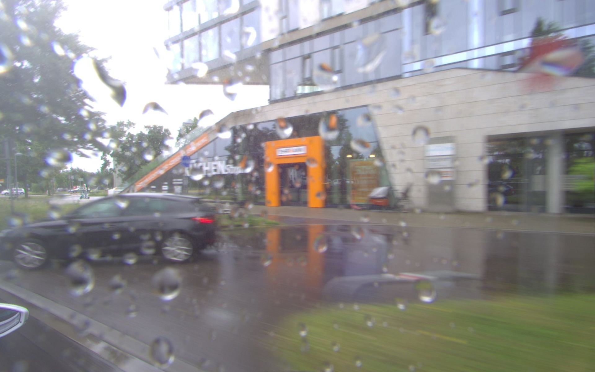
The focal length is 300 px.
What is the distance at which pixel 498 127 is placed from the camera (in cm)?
1334

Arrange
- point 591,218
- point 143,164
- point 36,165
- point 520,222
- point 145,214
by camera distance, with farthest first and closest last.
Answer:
point 143,164 → point 36,165 → point 591,218 → point 520,222 → point 145,214

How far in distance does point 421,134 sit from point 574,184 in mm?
6655

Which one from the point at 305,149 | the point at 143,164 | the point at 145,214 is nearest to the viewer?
the point at 145,214

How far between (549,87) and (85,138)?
56.8ft

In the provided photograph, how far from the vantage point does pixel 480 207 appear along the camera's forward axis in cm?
1377

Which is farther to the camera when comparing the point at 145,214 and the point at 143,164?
the point at 143,164

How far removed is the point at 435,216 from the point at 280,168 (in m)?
9.86

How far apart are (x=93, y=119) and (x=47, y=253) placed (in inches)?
413

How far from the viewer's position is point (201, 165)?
23826 mm

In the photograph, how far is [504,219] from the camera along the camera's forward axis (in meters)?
12.0

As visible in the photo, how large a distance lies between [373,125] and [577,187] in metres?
9.23

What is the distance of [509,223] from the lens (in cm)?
1123

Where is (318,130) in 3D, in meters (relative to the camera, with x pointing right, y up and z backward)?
(2.15, 6.09, -31.27)

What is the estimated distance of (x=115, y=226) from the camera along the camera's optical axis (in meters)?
5.98

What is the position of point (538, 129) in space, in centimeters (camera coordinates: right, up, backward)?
(996, 247, -1259)

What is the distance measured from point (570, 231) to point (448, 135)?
6.36 m

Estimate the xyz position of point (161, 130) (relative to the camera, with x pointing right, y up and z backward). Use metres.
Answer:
(-31.62, 13.68, -70.62)

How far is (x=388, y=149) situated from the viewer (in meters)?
15.9

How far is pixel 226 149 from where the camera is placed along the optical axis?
126 ft

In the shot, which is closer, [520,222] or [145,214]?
[145,214]

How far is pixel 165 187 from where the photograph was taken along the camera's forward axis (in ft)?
89.6

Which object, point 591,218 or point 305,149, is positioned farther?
point 305,149
